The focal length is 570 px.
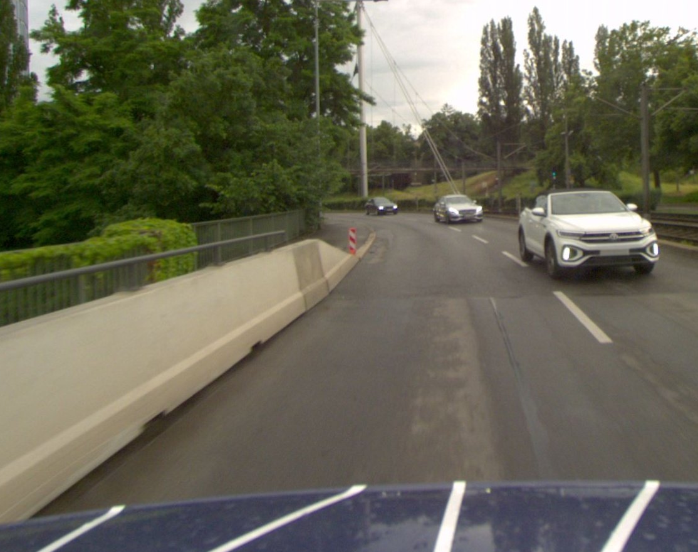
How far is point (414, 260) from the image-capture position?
1439 centimetres

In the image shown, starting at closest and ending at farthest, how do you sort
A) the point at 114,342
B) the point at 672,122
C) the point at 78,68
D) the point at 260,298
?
the point at 114,342 < the point at 260,298 < the point at 78,68 < the point at 672,122

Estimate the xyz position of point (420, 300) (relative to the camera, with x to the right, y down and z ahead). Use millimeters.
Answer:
(1216, 383, 9260)

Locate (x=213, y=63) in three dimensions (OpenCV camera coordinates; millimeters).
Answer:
(-4567, -7471, 20515)

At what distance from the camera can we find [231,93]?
21060 millimetres

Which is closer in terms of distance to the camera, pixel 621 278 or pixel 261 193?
pixel 621 278

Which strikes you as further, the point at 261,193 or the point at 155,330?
the point at 261,193

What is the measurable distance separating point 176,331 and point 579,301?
5497 millimetres

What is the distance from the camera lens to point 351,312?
8.70m

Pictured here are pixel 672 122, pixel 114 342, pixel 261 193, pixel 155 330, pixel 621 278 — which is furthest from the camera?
pixel 672 122

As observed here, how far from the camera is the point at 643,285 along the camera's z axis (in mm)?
8787

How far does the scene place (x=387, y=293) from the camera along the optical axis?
33.1 ft

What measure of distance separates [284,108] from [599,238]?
1842cm

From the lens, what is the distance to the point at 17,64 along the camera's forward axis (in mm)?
71427

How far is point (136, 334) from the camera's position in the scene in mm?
4547

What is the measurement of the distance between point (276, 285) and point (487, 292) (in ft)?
12.0

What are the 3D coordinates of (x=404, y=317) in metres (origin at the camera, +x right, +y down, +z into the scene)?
(0.85, 0.57, 8.13)

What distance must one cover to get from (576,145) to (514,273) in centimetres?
6878

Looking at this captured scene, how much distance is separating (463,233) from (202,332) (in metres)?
17.1

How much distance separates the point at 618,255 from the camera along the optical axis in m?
9.60

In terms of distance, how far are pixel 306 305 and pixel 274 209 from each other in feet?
38.7

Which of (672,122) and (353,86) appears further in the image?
(672,122)

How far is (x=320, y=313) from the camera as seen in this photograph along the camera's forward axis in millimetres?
8932
